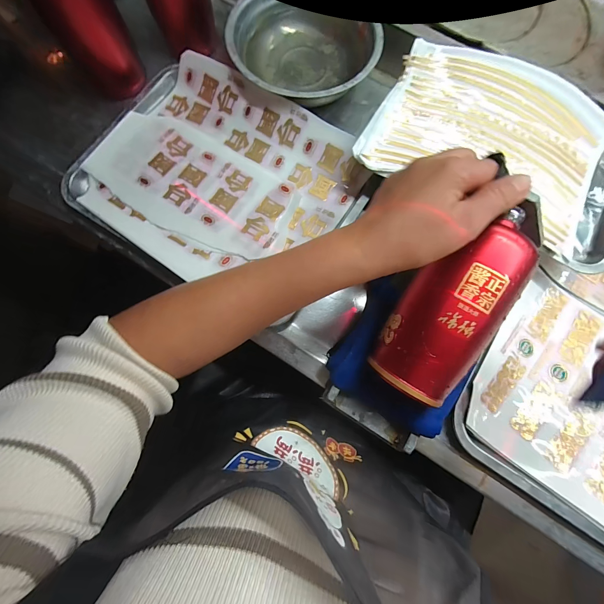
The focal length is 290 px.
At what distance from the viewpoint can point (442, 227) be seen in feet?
0.61

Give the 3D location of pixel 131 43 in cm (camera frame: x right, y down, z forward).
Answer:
(-23.2, -35.1, 39.2)

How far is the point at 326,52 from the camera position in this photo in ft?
1.40

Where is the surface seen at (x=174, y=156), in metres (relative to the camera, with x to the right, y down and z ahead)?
(-0.172, -0.197, 0.390)

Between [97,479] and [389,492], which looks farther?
[389,492]

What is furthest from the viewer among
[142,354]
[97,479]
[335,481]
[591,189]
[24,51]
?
[24,51]

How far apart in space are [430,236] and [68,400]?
0.25 m

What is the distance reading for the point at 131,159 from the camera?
0.39 m

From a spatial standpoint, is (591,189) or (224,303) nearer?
(224,303)

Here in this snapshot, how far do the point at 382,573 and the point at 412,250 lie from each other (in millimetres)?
218

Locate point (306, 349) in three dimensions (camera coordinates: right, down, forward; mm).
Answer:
(6, 56, 340)

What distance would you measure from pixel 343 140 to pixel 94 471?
41.0 cm

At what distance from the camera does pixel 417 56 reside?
36.1cm

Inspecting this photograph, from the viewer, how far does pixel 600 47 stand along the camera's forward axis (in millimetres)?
411

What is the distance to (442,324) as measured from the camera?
0.23m

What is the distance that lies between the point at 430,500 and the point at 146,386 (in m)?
0.37

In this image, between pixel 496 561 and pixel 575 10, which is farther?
pixel 496 561

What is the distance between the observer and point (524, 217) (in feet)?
0.84

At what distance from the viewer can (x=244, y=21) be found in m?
0.40

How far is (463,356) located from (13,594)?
292 mm

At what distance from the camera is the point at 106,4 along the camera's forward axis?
0.35 metres

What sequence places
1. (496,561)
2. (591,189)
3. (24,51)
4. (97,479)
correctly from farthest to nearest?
(496,561) → (24,51) → (591,189) → (97,479)

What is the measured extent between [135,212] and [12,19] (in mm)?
298
